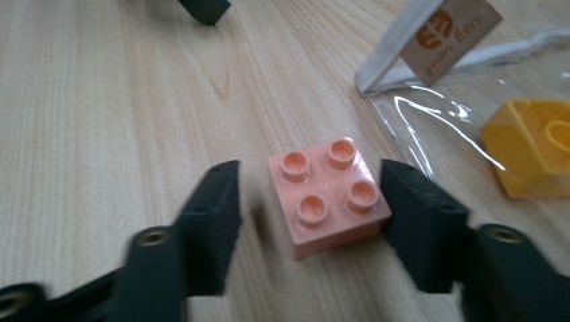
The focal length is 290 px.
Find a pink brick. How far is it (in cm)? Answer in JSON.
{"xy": [335, 216], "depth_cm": 8.7}
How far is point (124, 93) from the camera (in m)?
0.141
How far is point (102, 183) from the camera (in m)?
0.115
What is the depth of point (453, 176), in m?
0.115
